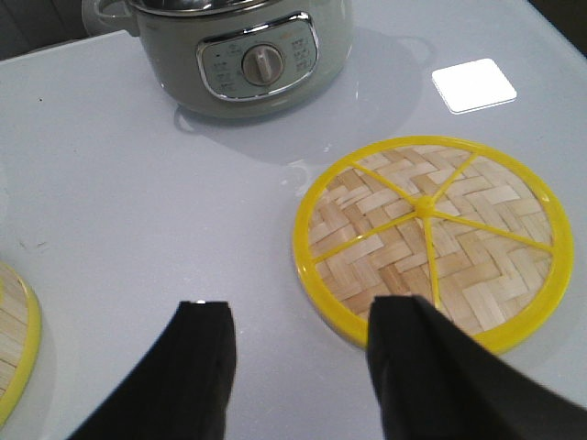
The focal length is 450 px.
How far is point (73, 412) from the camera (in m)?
0.350
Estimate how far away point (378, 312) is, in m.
0.105
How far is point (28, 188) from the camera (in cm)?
51.7
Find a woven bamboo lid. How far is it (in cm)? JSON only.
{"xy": [445, 220], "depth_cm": 35.7}
